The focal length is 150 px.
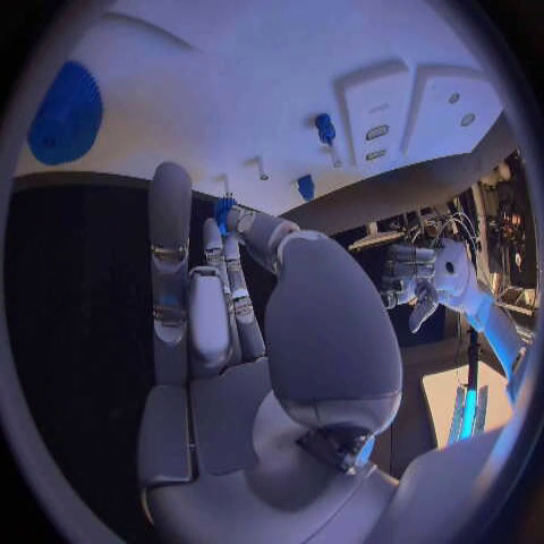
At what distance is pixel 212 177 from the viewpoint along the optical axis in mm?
141

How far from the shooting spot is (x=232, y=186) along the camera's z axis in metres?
0.17

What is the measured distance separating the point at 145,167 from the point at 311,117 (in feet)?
0.46

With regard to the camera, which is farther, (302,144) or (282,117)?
(302,144)

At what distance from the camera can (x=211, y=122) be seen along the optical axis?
0.270 ft

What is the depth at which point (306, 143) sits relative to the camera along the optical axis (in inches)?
4.76

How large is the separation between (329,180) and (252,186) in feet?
0.36

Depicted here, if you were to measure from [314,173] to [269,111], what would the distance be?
10.7 centimetres

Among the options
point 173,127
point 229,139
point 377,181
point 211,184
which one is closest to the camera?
point 173,127

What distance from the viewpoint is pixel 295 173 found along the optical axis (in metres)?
0.17

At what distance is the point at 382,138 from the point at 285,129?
0.10 metres

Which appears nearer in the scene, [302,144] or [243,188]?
[302,144]

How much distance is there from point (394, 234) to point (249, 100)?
5.060 feet

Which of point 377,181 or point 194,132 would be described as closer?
point 194,132

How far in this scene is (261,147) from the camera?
0.12 m

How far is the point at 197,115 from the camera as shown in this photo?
7.3cm

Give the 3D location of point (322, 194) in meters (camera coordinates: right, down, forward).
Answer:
(0.090, -0.102, 0.231)

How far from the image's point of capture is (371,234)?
1218 mm

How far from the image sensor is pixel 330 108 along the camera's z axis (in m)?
0.08

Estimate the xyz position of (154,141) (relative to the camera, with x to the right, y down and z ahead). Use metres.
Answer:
(-0.082, -0.075, 0.076)

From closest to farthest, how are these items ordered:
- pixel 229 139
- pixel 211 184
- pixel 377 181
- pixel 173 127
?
pixel 173 127 → pixel 229 139 → pixel 211 184 → pixel 377 181

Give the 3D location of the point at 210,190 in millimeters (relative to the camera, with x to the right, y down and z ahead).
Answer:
(-67, -75, 161)

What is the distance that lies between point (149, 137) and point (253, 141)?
0.08m
